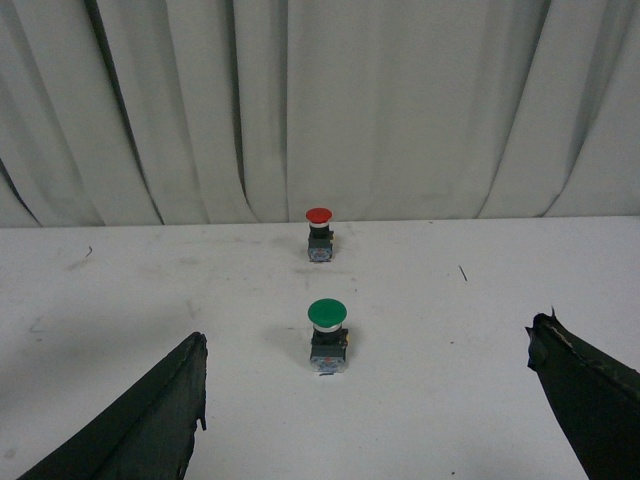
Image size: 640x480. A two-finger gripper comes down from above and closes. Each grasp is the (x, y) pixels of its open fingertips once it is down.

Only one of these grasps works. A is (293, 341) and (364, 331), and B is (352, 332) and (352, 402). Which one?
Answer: A

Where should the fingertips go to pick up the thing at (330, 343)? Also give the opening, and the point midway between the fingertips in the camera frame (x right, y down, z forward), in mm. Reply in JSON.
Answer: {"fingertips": [[300, 334], [357, 332]], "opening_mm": 58, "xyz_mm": [9, 91, 410]}

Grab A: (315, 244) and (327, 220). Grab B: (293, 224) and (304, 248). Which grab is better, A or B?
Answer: A

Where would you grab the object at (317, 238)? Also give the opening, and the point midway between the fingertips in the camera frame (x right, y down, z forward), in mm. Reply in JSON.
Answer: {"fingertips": [[300, 232], [338, 231]], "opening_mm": 57, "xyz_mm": [-1, -19, 594]}

